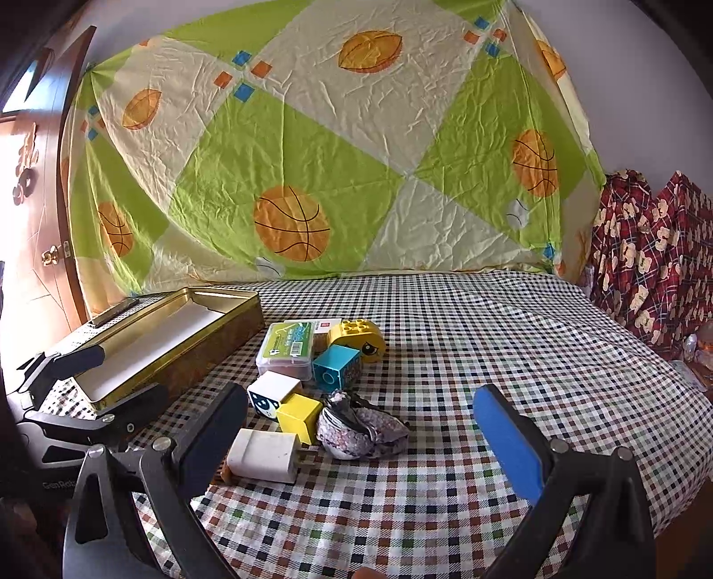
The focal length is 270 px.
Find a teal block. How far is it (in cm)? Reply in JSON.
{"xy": [337, 368], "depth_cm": 23.8}
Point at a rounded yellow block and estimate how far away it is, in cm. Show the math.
Location: (359, 336)
Edges: (331, 327), (385, 349)
Span in the image = √((385 − 331)² + (349 − 327)²) = 58 px
Real span ≈ 6.3 cm
Distance = focal length × real span ÷ span in the image = 270 × 6.3 ÷ 58 = 29.3 cm
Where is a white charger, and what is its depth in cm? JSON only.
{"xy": [263, 457], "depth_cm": 15.7}
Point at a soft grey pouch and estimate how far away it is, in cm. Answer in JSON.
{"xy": [361, 430], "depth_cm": 17.0}
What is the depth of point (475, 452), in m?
0.17
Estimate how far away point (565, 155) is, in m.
0.44
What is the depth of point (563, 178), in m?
0.46
